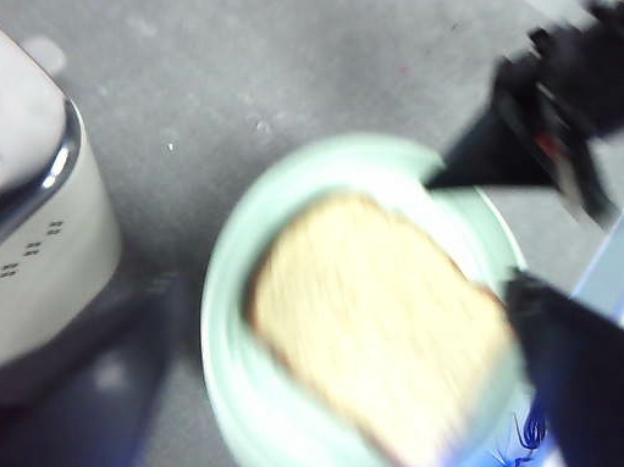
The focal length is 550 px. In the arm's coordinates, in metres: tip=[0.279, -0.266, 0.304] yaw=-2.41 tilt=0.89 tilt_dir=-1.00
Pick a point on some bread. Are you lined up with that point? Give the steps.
Bread: pixel (358, 303)
Where the gripper would land, going straight down: (284, 387)
Gap right in the image ~ 0.031 m
Gap up in the image ~ 0.035 m
Image right, in the arm's axes = (cos(yaw), sin(yaw)) = (cos(-2.41), sin(-2.41)) = (-0.744, -0.668)
Image up, in the arm's axes = (-sin(yaw), cos(yaw)) = (0.668, -0.744)
Move = gap right * image right + gap up * image up = 0.031 * (-0.744, -0.668) + 0.035 * (0.668, -0.744) = (0.000, -0.047) m
Goal = tip + move = (0.279, -0.266) + (0.000, -0.047) = (0.279, -0.313) m
Length of the move = sqrt(0.000**2 + (-0.047)**2) = 0.047 m
Lined up (within 0.02 m)? 0.047 >= 0.02, so no
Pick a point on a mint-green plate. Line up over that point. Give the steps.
Mint-green plate: pixel (271, 421)
Where the gripper would land, going straight down: (284, 387)
Gap right in the image ~ -0.004 m
Gap up in the image ~ -0.013 m
Image right, in the arm's axes = (cos(yaw), sin(yaw)) = (cos(-2.41), sin(-2.41)) = (-0.744, -0.668)
Image up, in the arm's axes = (-sin(yaw), cos(yaw)) = (0.668, -0.744)
Move = gap right * image right + gap up * image up = -0.004 * (-0.744, -0.668) + (-0.013) * (0.668, -0.744) = (-0.006, 0.012) m
Goal = tip + move = (0.279, -0.266) + (-0.006, 0.012) = (0.273, -0.254) m
Length of the move = sqrt((-0.006)**2 + 0.012**2) = 0.013 m
Lined up before moving (within 0.02 m)? 0.013 < 0.02, so yes
